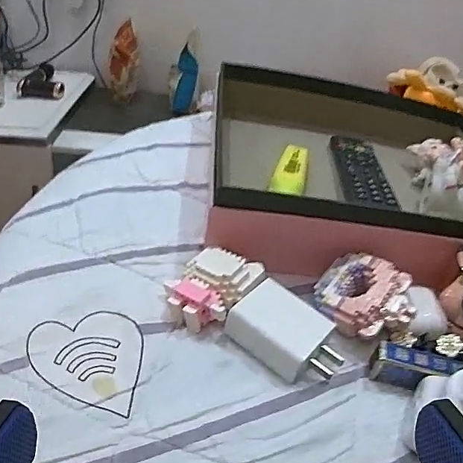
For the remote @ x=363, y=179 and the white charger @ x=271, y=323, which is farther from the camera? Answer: The remote is farther.
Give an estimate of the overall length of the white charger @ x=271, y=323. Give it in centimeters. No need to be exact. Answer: Approximately 7 centimeters.
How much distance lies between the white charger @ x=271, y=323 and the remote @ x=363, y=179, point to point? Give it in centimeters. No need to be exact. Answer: Around 19 centimeters.
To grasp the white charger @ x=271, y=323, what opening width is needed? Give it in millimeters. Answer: Probably around 42 millimeters.
